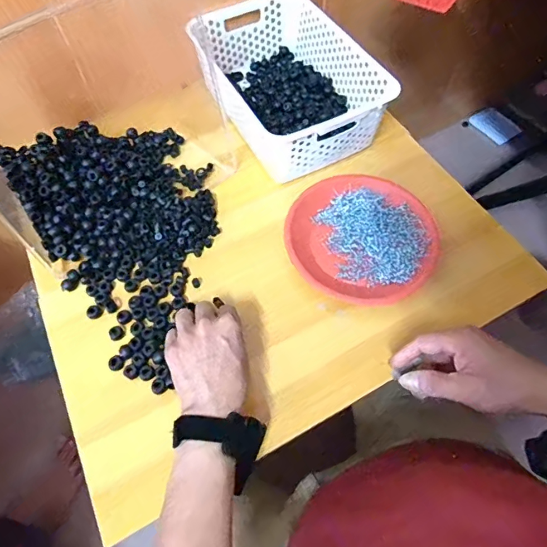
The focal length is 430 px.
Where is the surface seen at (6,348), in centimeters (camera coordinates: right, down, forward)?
(-59.2, 16.3, 95.9)

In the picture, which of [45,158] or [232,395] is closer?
[232,395]

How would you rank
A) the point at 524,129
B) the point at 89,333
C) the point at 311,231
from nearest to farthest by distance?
1. the point at 89,333
2. the point at 311,231
3. the point at 524,129

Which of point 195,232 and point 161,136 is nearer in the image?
point 195,232

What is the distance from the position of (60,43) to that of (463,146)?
1291 mm

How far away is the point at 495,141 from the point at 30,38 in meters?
1.340

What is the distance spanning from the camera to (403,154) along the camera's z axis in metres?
0.695

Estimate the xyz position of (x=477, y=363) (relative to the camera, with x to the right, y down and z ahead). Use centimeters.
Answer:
(18.6, 8.0, 41.4)

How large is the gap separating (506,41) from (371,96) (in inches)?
31.71

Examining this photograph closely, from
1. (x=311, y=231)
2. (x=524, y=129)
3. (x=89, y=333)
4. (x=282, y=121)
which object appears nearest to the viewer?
(x=89, y=333)

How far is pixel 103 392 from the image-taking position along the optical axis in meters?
0.501

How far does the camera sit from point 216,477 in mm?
386

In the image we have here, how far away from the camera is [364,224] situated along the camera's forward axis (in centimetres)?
58.3

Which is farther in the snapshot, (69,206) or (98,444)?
(69,206)

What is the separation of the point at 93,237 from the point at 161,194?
0.109 m

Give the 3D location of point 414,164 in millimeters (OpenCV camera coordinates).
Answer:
(226, -179, 691)

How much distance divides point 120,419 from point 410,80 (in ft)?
4.441

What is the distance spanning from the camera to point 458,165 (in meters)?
1.517

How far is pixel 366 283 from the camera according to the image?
0.561m

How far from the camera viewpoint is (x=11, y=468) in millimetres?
1017

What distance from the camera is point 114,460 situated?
479 millimetres

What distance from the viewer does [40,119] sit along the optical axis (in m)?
0.637

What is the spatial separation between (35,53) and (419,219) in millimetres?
598
